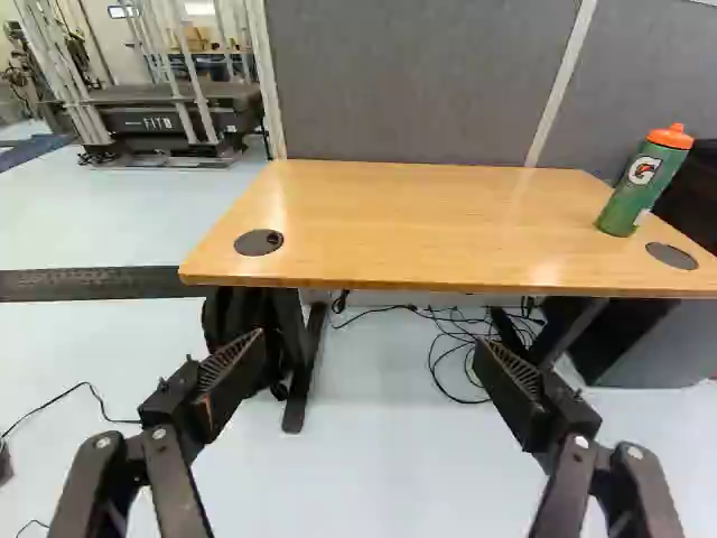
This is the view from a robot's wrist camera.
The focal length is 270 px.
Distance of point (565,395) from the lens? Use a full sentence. In this image, the depth of point (565,395) is roughly 12.0 centimeters.
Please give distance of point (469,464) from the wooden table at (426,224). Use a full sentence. The estimated distance from the wooden table at (426,224) to point (469,464) is 78.5 centimeters.
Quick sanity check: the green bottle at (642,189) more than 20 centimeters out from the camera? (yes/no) yes
